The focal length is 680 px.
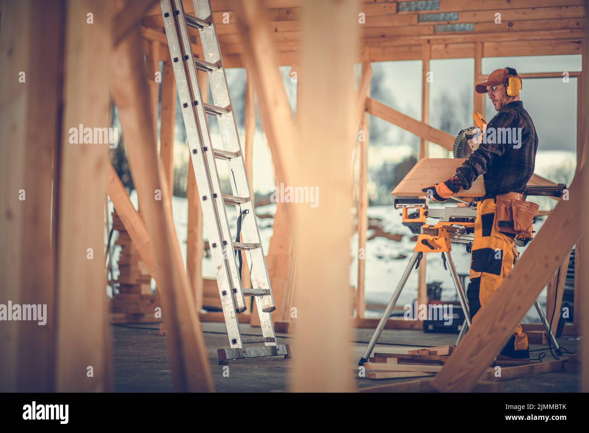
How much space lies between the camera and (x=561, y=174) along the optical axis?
9.72m

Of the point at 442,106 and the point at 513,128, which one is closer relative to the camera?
the point at 513,128

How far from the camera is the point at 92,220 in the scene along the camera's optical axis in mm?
3271

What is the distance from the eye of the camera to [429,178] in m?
4.85

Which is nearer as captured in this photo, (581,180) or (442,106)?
(581,180)

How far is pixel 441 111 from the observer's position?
1047 centimetres

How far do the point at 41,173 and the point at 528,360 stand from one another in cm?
380

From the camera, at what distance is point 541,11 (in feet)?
25.6

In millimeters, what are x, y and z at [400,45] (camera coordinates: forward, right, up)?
(9086, 1412, 2267)

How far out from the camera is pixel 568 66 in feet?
28.8

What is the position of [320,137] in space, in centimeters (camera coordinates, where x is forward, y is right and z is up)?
(270, 10, 31)

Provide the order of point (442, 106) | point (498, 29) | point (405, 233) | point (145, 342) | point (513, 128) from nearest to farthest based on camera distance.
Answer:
point (513, 128)
point (145, 342)
point (498, 29)
point (442, 106)
point (405, 233)

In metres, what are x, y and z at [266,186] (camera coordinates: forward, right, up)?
(12.61, -0.52, 0.56)

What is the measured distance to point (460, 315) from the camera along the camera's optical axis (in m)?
8.45

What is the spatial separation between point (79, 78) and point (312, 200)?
4.44ft

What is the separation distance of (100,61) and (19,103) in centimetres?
44

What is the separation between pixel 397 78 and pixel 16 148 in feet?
26.7

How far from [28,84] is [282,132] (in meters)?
1.26

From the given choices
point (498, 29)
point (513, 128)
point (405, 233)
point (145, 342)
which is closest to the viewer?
point (513, 128)

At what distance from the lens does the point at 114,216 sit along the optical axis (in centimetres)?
941

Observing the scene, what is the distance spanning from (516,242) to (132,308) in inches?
216

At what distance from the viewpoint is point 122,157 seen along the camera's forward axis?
13.4 metres

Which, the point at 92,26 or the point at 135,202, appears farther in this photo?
the point at 135,202
